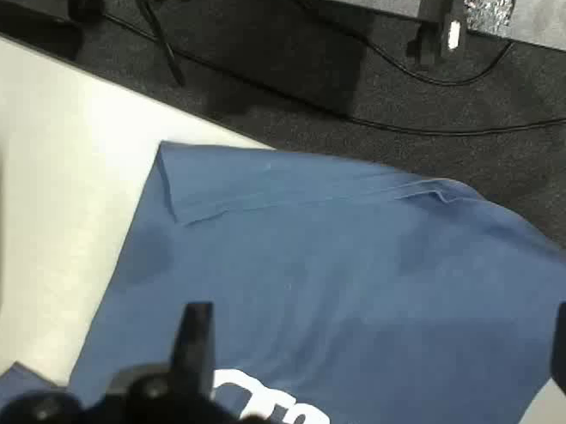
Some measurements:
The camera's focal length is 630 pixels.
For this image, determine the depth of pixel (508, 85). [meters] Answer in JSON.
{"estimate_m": 1.366}
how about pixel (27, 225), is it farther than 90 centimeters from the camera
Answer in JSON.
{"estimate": false}
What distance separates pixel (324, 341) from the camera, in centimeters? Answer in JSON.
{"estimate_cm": 64.7}
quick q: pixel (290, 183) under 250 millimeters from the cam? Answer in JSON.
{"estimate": false}
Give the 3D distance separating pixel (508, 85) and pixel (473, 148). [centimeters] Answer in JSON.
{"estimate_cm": 14.5}
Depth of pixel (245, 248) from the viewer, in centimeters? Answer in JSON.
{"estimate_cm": 62.8}
